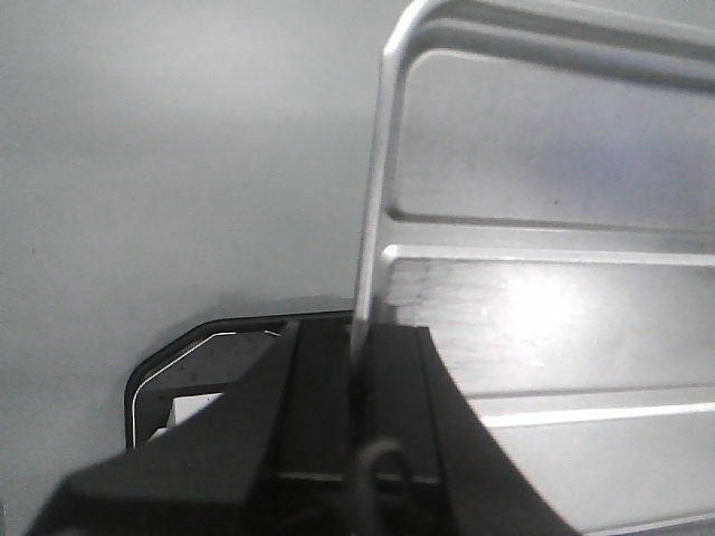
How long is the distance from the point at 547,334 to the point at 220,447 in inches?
5.00

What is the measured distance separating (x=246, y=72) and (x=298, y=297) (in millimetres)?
424

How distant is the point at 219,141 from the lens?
3.155 feet

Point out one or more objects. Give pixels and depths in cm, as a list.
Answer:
- tray [536,201]: 17.2 cm

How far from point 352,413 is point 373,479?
0.017m

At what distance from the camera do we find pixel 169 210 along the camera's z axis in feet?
3.161

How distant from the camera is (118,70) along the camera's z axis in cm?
93.6

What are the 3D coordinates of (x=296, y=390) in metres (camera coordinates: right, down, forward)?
(-0.009, 0.026, 0.099)

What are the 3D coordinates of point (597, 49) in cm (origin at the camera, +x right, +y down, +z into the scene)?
(7.3, -5.7, 16.3)

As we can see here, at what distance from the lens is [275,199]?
1.012 metres

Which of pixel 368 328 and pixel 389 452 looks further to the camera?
pixel 368 328

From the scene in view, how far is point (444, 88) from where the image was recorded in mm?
156

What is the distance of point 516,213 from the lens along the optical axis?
0.565ft

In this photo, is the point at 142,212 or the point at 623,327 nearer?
the point at 623,327

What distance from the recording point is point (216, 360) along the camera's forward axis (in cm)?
85.7

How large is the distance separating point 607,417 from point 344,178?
2.925ft

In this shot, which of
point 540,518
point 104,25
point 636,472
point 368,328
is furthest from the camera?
point 104,25

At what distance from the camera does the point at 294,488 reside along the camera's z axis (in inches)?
3.24
